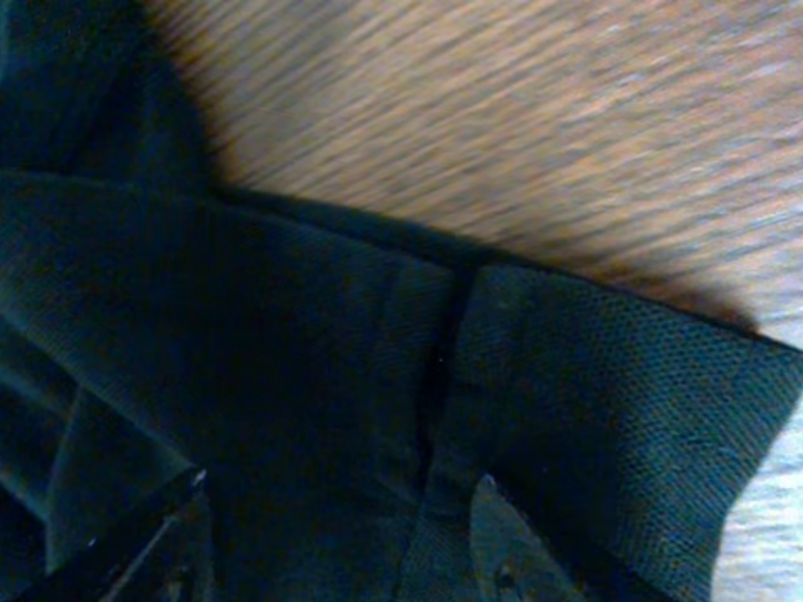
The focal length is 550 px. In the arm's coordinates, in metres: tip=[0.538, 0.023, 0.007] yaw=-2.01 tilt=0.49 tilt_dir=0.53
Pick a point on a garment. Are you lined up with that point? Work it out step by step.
Garment: at (469, 425)
Where the gripper would land: (353, 485)
Gap right in the image ≈ 0.021 m
Gap up in the image ≈ 0.015 m
Image right, in the arm's axes = (cos(yaw), sin(yaw)) = (cos(-2.01), sin(-2.01)) = (-0.425, -0.905)
Image up, in the arm's axes = (-sin(yaw), cos(yaw)) = (0.905, -0.425)
Move = gap right × image right + gap up × image up = 0.021 × (-0.425, -0.905) + 0.015 × (0.905, -0.425) = (0.005, -0.025) m
New position = tip + move = (0.538, 0.023) + (0.005, -0.025) = (0.543, -0.002) m
Distance to move = √(0.005² + (-0.025)²) = 0.025 m
Lined up (within 0.02 m)? 0.025 ≥ 0.02, so no
